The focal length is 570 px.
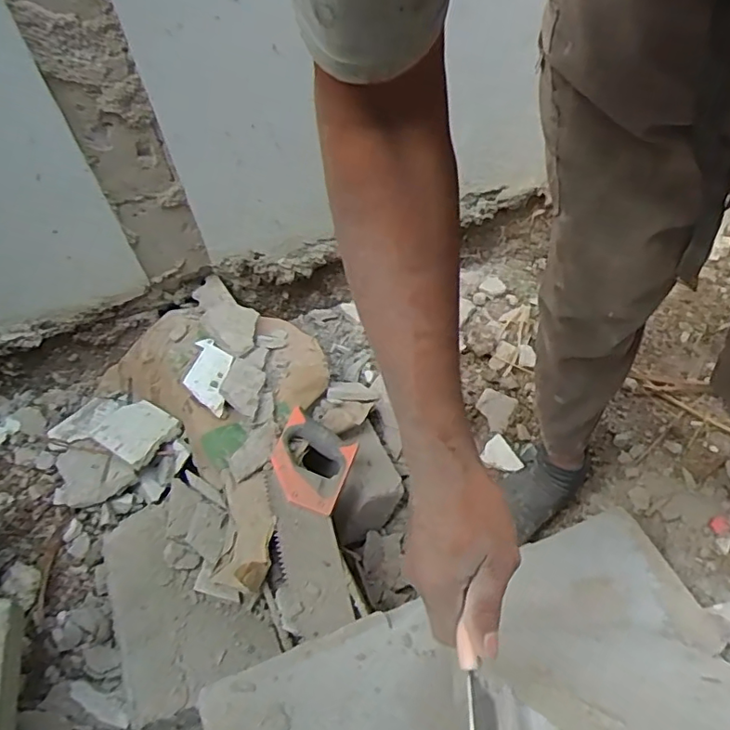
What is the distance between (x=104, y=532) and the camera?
2.902ft

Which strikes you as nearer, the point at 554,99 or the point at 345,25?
the point at 345,25

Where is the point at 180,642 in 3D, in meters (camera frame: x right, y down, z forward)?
(-0.245, 0.368, 0.754)

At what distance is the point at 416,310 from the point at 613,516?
569 millimetres

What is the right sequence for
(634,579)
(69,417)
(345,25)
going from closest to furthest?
(345,25), (634,579), (69,417)

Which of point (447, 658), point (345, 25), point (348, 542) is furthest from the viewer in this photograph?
point (348, 542)

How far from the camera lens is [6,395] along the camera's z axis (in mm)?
985

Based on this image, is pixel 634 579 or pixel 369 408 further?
pixel 369 408

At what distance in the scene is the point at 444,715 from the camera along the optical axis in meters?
0.571

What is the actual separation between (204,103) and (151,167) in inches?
5.23

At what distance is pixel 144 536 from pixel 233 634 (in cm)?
19.8

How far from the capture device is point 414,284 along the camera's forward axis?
1.148 feet

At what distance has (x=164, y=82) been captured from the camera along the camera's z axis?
0.708 meters

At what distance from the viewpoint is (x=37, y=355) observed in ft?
3.143

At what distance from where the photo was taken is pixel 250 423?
2.801 feet

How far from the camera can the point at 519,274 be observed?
3.823 ft

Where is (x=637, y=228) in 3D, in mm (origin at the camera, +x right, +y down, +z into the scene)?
(245, -123, 511)

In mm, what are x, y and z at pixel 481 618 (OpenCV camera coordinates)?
(71, 155, 346)

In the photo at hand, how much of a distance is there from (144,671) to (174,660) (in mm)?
36

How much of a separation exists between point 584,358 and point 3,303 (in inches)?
36.29

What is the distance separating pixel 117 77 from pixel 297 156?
0.890 ft

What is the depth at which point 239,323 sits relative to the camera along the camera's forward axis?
934mm

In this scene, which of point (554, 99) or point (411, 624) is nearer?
point (554, 99)
